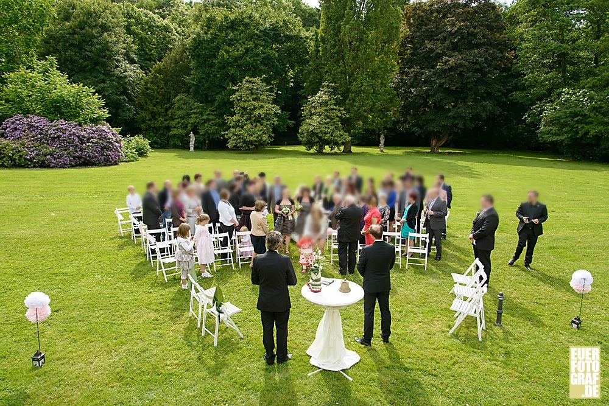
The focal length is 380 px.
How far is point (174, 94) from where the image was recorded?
43.1 meters

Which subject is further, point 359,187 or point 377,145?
point 377,145

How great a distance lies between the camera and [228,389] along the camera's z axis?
18.0ft

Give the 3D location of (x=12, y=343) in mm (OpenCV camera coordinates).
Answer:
(-5114, 2453, 6594)

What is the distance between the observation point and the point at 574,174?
25000mm

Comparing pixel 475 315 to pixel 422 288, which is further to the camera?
pixel 422 288

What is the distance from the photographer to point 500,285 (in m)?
9.23

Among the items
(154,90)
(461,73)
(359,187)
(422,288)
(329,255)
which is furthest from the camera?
(154,90)

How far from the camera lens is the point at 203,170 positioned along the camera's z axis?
22.4 ft

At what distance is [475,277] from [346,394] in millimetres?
3558

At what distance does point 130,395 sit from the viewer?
17.6ft

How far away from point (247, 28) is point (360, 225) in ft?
115

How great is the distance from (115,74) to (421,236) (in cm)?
4075

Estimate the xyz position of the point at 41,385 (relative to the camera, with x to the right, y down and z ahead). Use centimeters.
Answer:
(-389, 269, 556)

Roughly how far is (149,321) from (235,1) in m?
47.2

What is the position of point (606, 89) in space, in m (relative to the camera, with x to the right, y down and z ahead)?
(24.69, -9.25, 30.75)

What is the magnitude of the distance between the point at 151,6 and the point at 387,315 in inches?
2702

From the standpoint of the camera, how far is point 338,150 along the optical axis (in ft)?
120

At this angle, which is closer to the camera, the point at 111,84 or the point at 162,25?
the point at 111,84

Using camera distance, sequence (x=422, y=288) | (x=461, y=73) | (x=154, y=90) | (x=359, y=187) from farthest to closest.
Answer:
(x=154, y=90), (x=461, y=73), (x=422, y=288), (x=359, y=187)

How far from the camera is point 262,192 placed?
10.8 metres

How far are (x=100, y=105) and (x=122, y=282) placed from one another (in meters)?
25.5

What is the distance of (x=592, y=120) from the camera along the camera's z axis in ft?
103
